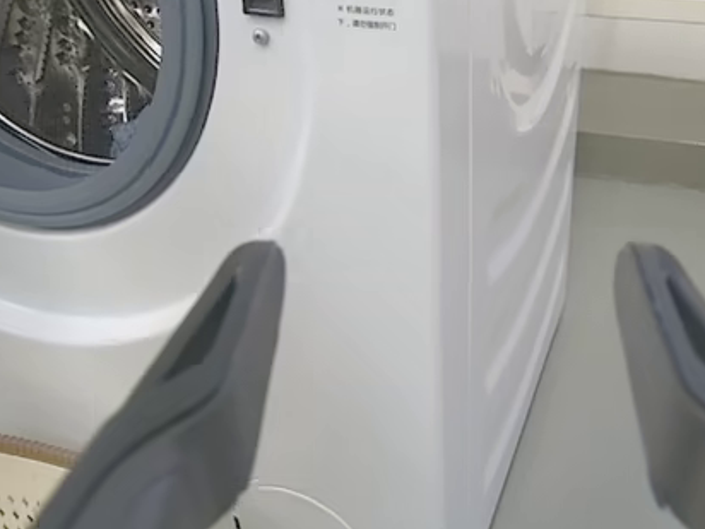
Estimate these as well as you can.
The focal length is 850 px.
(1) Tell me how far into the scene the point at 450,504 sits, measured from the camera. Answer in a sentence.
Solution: The distance between the lens and the point at 450,504 is 0.523 meters.
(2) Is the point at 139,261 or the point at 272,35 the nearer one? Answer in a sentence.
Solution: Comparing the point at 139,261 and the point at 272,35, the smaller distance from the camera belongs to the point at 272,35.
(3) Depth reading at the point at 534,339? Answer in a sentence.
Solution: The point at 534,339 is at a depth of 0.712 meters.
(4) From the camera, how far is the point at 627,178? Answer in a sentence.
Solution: The z-distance from the camera to the point at 627,178 is 1.106 meters.
